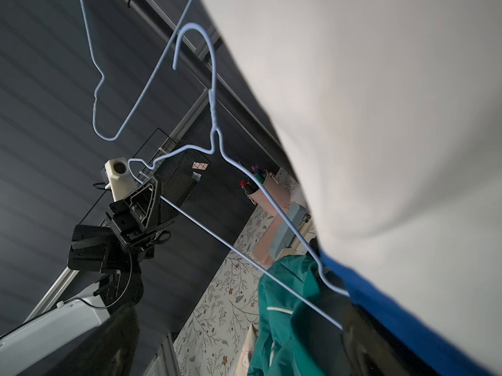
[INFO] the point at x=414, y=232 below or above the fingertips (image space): above
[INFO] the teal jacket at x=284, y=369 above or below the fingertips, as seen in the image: below
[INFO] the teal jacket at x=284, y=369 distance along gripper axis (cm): 9.2
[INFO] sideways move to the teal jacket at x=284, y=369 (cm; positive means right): 4.8
